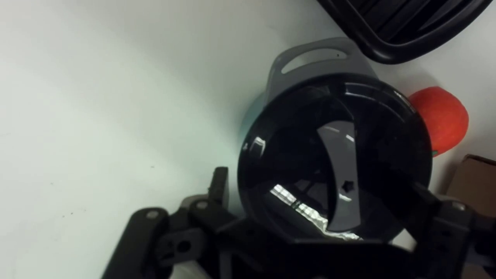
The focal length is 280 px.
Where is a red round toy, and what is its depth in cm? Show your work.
Position in the image: (439, 117)
Edges: (430, 87), (455, 146)
Apparent size = √((455 - 430)² + (146 - 87)²) = 64 px
Actual size ≈ 4.7 cm
Depth = focal length · actual size / apparent size = 280 · 4.7 / 64 = 20.6 cm
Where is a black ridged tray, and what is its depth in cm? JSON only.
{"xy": [382, 50], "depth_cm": 19.8}
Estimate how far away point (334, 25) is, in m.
0.221
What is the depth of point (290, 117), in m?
0.151
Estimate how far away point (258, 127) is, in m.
0.152
